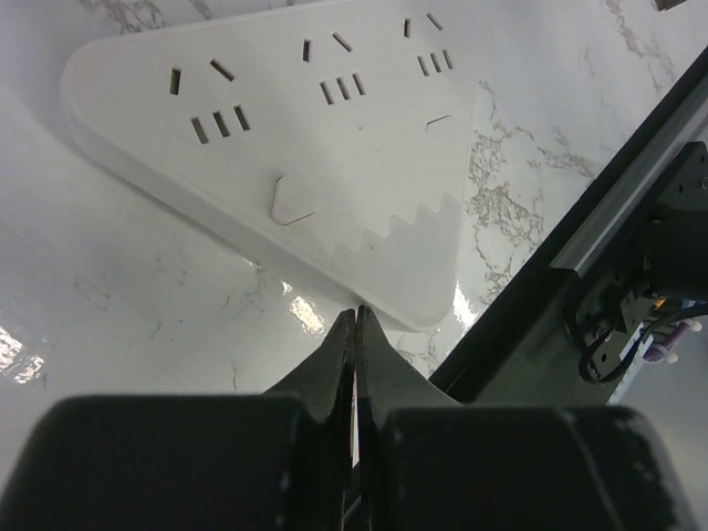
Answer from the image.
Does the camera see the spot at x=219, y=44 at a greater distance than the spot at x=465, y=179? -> No
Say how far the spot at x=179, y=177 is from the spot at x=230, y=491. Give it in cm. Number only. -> 10.2
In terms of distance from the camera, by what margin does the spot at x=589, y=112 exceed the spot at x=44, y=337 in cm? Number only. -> 13.5
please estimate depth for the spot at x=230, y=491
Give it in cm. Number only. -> 3.0
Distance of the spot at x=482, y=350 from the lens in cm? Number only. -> 25.4
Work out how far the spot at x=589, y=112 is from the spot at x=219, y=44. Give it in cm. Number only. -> 23.9
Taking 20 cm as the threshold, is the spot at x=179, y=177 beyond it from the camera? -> No
